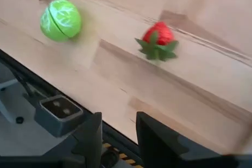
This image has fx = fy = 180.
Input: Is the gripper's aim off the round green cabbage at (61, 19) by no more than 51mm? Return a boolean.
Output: False
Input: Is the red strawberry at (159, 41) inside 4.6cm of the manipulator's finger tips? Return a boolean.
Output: False
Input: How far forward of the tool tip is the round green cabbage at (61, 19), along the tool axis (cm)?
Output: 12.1cm.
